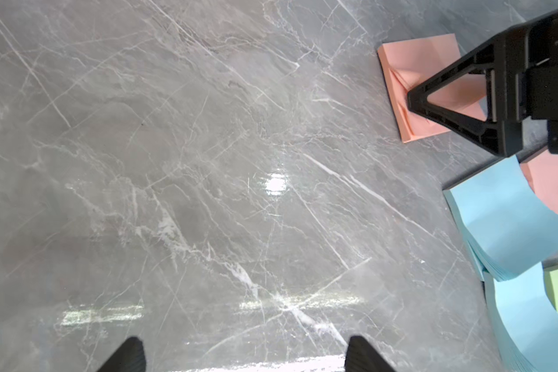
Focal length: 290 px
Q1. If a right-to-left scan line sweeps across the photo, does it pass the gripper after or before the pink page at pixel (412, 59)?
A1. after

Q2. A puck slides from the pink page at pixel (412, 59) horizontally toward the left border of the image. Will it go over the image's central vertical line?
A2. yes

